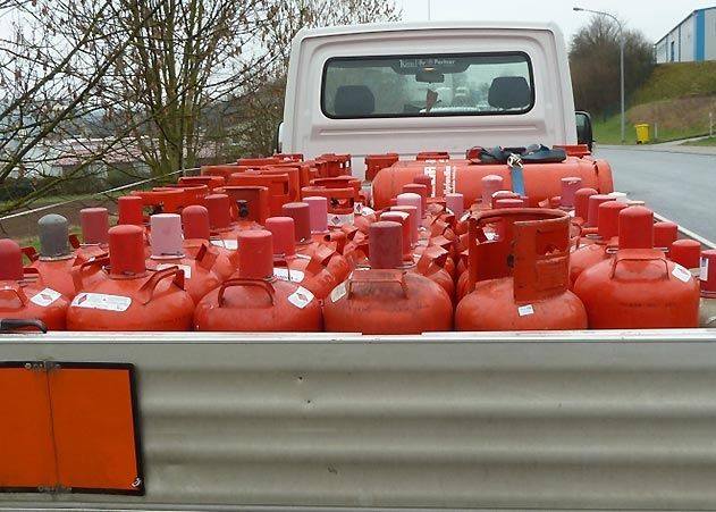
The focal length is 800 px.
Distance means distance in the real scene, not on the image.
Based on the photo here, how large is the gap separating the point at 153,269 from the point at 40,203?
5.55m

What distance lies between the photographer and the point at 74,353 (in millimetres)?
1633

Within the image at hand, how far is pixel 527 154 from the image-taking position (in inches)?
163

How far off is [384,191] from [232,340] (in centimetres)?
241

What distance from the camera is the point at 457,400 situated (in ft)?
5.15

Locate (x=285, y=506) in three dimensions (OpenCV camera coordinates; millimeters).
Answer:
(-149, 515, 1648)

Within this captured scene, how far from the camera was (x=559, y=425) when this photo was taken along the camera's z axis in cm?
156

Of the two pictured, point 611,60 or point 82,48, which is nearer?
point 82,48

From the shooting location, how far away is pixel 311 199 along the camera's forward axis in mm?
2521

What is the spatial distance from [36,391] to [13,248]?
1.53 feet

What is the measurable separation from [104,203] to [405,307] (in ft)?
18.3

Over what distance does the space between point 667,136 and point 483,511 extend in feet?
166

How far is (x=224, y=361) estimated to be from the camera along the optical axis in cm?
160

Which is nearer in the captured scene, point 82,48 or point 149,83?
point 82,48

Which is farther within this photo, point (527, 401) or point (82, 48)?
point (82, 48)

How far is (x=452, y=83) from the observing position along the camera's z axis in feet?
18.9

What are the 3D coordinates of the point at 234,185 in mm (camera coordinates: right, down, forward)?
(-465, -264, 3016)

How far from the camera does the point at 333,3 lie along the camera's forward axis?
728 inches

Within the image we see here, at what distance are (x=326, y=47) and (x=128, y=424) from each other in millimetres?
4515

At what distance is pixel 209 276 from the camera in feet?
6.82

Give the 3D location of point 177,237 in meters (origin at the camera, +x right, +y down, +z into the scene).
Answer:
(-0.48, -0.05, 2.12)

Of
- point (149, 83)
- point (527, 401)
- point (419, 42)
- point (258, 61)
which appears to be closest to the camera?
point (527, 401)

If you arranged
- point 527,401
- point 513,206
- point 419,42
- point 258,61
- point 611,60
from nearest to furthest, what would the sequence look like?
1. point 527,401
2. point 513,206
3. point 419,42
4. point 258,61
5. point 611,60
